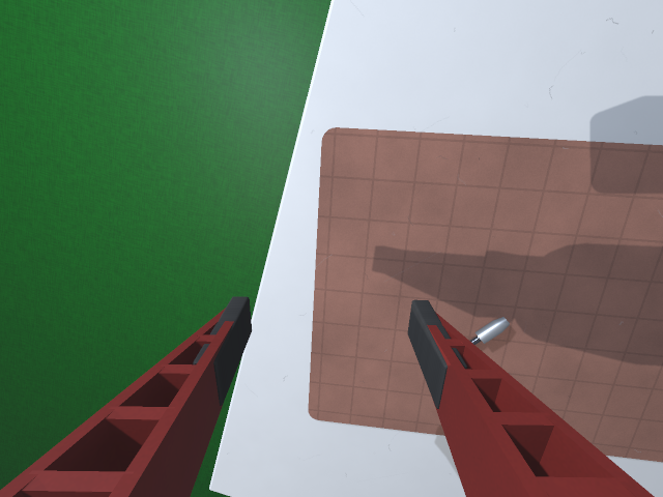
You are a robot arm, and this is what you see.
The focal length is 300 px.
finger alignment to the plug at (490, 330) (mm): right 108; down 56
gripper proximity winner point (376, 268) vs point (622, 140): point (376, 268)
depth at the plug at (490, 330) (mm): 203
